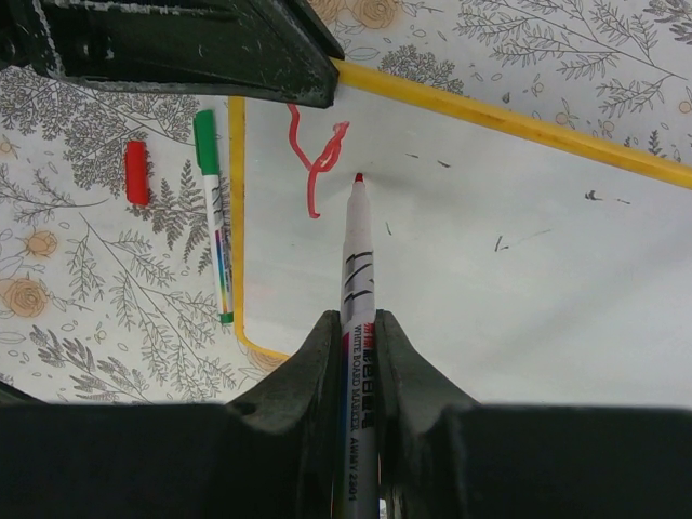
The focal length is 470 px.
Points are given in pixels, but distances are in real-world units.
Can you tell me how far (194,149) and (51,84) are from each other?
4.03 inches

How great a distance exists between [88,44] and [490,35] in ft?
0.85

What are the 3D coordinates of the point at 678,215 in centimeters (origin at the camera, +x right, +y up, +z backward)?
(11.7, 1.5, -16.0)

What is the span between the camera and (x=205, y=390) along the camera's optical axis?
0.33 metres

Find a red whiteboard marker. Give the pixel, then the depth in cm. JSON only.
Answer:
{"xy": [356, 250], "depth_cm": 14.6}

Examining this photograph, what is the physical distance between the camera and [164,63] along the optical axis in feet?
0.47

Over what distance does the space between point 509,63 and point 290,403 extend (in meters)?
0.31

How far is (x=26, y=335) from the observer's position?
0.33 m

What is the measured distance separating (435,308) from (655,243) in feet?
0.34

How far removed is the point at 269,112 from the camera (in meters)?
0.16

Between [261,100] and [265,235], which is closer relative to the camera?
[261,100]

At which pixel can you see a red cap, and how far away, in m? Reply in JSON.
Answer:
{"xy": [136, 172], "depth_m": 0.312}

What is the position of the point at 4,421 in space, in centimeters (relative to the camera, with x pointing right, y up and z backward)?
(-2.5, -1.2, -3.4)

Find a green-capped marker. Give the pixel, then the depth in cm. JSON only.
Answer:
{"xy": [213, 216], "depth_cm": 31.3}

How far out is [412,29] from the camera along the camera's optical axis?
12.29 inches

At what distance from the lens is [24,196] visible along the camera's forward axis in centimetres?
32.0

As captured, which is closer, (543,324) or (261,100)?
(261,100)

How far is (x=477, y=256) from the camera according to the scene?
0.20m

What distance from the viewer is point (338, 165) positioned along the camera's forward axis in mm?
176

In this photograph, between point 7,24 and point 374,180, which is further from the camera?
point 374,180
